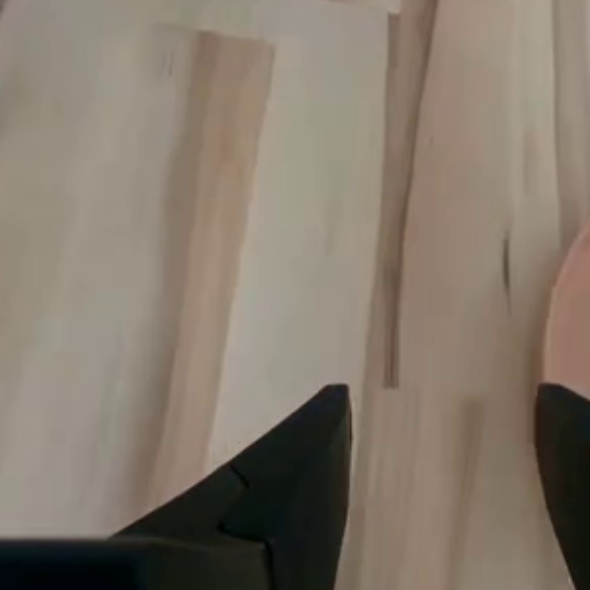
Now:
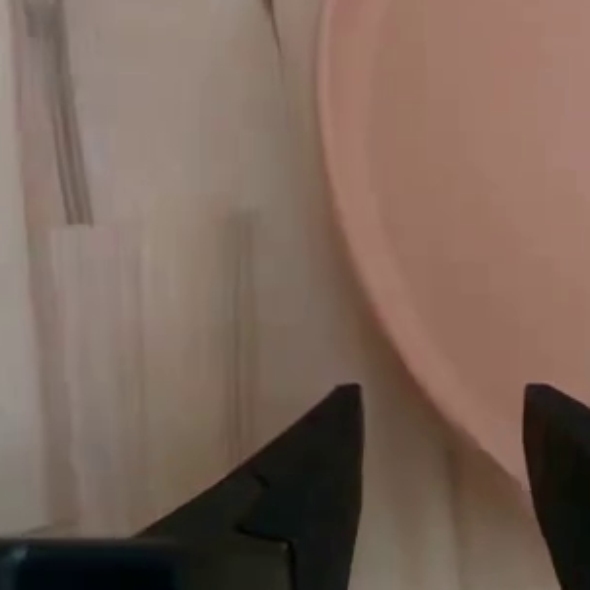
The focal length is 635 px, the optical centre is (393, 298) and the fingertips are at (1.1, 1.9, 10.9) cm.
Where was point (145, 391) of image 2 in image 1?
[410, 493]
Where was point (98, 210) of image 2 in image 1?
[401, 381]
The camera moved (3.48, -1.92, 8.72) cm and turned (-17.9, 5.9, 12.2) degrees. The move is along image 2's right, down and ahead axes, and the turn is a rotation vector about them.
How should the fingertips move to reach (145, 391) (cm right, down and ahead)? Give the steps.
Same point in image 1: (410, 493)
Lens distortion: small
Corrected for the turn = (410, 493) rotated by (17.9, -5.9, -12.2) degrees = (364, 289)
Parallax in x = 364 - 145 = 219 px
Pixels from centre = 364 - 393 = -29 px
Depth = (focal length · move right - pixels from centre · move ahead) / parallax = (635 · 3.48 - (-29) · 8.72) / 219 = (2209.8 - (-252.88)) / 219 = 2462.68 / 219 = 11.2 cm
Right of the camera = (x - centre x) · depth / focal length = (145 - 393) · 11.2 / 635 = -4.4 cm
Down from the camera = (y - centre y) · depth / focal length = (391 - 298) · 11.2 / 635 = 1.6 cm
Offset = (right, down, depth) - fingertips = (-4.4, 1.6, 11.2) - (1.1, 1.9, 10.9) = (-5.5, -0.3, 0.3) cm
Would the fingertips close on that exact spot? no
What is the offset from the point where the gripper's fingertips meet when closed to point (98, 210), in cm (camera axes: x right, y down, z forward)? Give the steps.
Same point in image 1: (401, 381)
Lens distortion: small
Corrected for the turn = (401, 381) rotated by (17.9, -5.9, -12.2) degrees = (331, 186)
Parallax in x = 331 - 98 = 233 px
Pixels from centre = 331 - 393 = -62 px
Depth = (focal length · move right - pixels from centre · move ahead) / parallax = (635 · 3.48 - (-62) · 8.72) / 233 = (2209.8 - (-540.64)) / 233 = 2750.44 / 233 = 11.8 cm
Right of the camera = (x - centre x) · depth / focal length = (98 - 393) · 11.8 / 635 = -5.5 cm
Down from the camera = (y - centre y) · depth / focal length = (210 - 298) · 11.8 / 635 = -1.6 cm
Offset = (right, down, depth) - fingertips = (-5.5, -1.6, 11.8) - (1.1, 1.9, 10.9) = (-6.6, -3.5, 0.9) cm
Would the fingertips close on that exact spot? no
